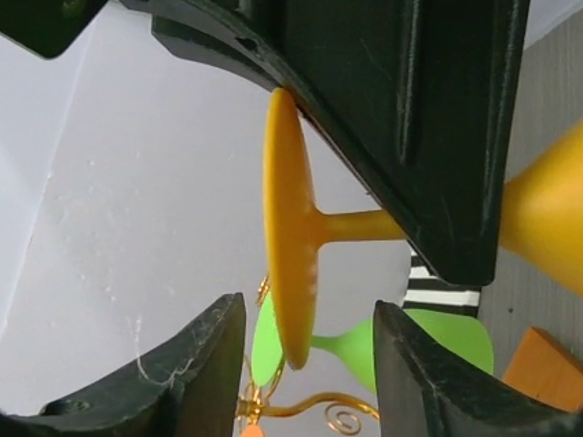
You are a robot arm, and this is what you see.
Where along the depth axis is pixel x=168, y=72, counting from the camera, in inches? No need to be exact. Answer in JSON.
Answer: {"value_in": 33}
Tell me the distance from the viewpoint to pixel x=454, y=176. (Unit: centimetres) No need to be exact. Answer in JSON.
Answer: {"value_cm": 13}
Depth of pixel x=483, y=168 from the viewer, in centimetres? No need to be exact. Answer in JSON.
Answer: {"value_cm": 13}
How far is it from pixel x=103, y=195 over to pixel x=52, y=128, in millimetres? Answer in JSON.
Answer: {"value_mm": 116}
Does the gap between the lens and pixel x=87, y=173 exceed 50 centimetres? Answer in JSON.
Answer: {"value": true}
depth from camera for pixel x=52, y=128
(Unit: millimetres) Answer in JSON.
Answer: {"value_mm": 774}
